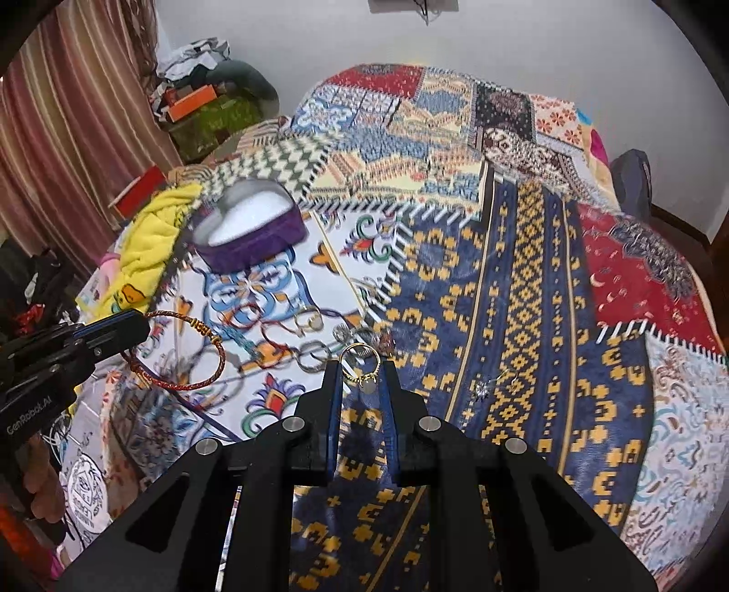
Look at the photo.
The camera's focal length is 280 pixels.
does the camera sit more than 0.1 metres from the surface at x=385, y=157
yep

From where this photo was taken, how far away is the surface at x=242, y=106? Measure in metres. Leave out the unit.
1.292

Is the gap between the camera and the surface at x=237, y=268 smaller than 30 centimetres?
yep

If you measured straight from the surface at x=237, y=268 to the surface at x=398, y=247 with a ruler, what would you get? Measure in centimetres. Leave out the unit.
13.6

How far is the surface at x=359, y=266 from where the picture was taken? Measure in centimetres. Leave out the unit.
21.5

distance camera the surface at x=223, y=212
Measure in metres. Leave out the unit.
0.241

